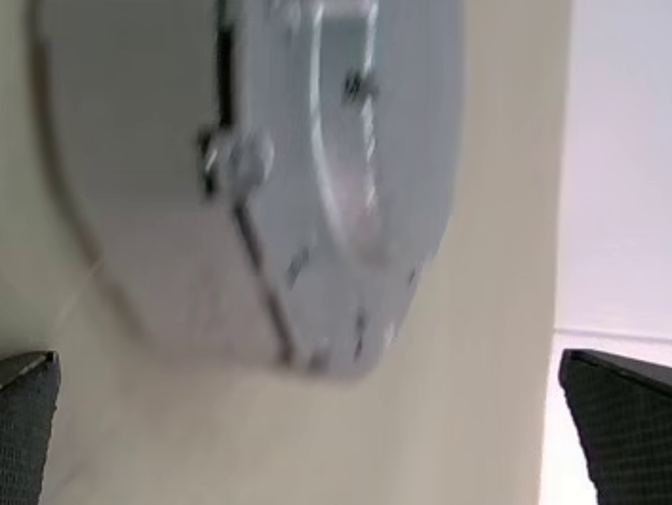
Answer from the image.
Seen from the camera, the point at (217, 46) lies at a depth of 8.5 cm.
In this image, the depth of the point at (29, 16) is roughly 9.6 cm.
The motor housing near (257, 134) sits 8.7 cm from the camera.
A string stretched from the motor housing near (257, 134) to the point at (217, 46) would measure 1.1 cm.
